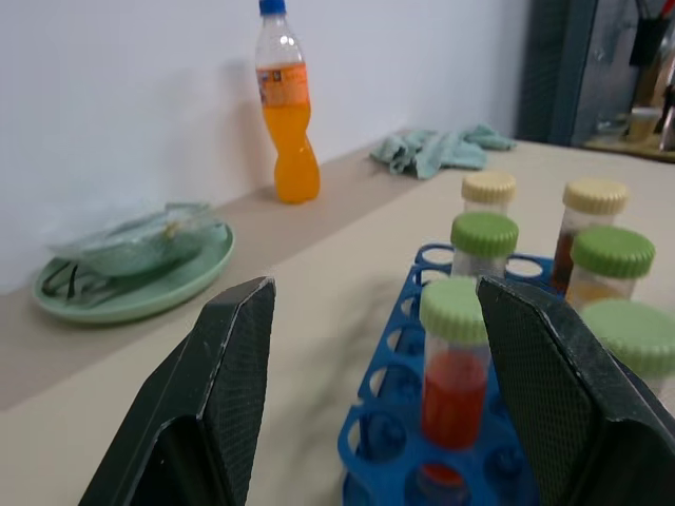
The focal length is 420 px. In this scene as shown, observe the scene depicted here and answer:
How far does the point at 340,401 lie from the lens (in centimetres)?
26.7

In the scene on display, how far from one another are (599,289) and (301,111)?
0.423m

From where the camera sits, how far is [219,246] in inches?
17.62

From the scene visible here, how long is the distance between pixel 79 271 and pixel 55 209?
93 mm

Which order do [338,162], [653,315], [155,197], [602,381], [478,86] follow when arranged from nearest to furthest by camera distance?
[602,381] < [653,315] < [155,197] < [338,162] < [478,86]

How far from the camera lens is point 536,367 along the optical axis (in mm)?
72

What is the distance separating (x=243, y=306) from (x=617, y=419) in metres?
0.062

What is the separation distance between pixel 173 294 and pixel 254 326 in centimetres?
31.9

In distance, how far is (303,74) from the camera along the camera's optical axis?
1.684 feet

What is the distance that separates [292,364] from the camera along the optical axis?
0.995 ft

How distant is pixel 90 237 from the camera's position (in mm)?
420

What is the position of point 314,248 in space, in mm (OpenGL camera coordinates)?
(-22, 9, -462)

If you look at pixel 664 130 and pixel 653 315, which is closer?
pixel 653 315

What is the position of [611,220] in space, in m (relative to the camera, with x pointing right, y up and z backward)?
(0.161, 0.021, -0.238)

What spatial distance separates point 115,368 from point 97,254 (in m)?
0.120

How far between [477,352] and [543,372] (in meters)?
0.088

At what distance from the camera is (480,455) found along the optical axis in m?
0.173

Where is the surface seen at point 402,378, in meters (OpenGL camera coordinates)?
(0.037, -0.067, -0.224)

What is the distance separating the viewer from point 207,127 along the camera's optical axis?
54.8 cm

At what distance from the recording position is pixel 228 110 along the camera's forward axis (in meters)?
0.562

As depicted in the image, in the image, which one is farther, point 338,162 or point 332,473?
point 338,162

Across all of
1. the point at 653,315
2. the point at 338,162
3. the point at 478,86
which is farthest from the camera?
the point at 478,86
